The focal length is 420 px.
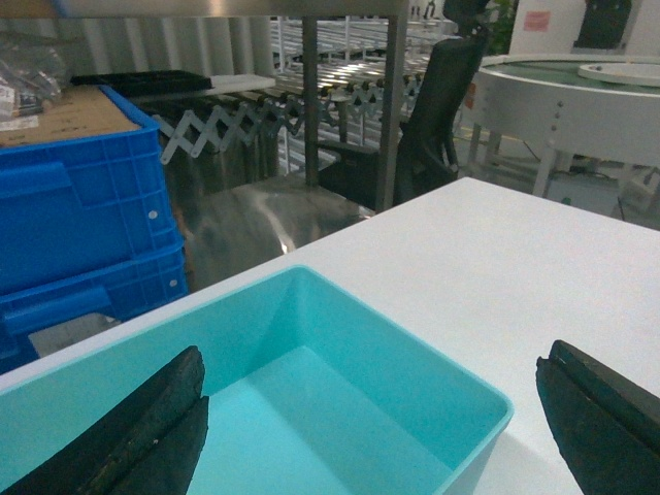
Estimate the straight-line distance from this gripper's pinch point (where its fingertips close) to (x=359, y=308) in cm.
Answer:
26.5

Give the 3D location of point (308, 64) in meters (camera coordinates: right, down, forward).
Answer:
(-0.102, -0.637, 1.363)

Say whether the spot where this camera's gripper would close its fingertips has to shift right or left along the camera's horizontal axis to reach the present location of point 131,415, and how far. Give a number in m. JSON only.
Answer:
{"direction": "left", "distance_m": 0.047}

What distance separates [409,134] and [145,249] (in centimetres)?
104.5

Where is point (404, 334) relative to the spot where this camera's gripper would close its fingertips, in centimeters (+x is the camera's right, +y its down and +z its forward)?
(4.2, 3.7, 22.6)

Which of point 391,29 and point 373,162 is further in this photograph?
point 373,162

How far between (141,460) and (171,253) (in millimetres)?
522

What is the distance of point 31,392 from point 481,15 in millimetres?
1525

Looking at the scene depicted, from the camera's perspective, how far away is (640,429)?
7.4 centimetres

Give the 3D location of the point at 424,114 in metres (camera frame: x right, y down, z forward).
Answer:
(0.268, -0.457, 1.327)

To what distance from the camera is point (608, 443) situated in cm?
7.7

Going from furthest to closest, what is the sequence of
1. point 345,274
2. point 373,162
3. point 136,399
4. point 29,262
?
point 373,162 > point 345,274 > point 29,262 > point 136,399

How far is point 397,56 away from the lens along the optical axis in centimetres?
109.6

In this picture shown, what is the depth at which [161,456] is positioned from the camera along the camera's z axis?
3.28 inches

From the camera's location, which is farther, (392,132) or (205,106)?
(205,106)

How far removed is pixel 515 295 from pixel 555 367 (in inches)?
19.70

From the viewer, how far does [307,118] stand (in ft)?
4.785

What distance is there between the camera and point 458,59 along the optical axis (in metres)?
1.280

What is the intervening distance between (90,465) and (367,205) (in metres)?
1.390

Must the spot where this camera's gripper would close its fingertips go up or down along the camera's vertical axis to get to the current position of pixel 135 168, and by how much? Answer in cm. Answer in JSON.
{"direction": "up", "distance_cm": 13.0}

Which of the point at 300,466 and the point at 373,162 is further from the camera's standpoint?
the point at 373,162

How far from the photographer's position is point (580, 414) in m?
0.086

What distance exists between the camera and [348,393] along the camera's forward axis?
40.2 centimetres

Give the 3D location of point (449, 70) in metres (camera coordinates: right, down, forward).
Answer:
(0.334, -0.576, 1.274)

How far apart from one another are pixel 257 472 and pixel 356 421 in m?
0.094

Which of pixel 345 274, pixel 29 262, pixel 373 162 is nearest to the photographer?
pixel 29 262

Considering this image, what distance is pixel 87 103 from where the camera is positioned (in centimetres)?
67.9
